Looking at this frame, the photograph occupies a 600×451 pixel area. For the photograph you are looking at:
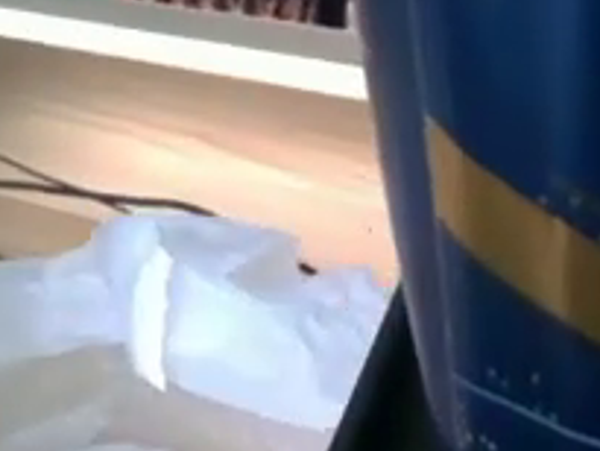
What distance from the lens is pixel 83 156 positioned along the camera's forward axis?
2.425ft

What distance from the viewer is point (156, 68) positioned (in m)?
0.673

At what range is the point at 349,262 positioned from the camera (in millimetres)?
640

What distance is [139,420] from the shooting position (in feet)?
1.234

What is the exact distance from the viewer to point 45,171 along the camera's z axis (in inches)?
30.05

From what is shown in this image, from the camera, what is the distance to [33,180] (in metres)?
0.763

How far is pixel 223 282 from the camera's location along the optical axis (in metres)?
0.307

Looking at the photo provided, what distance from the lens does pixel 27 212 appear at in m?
0.741
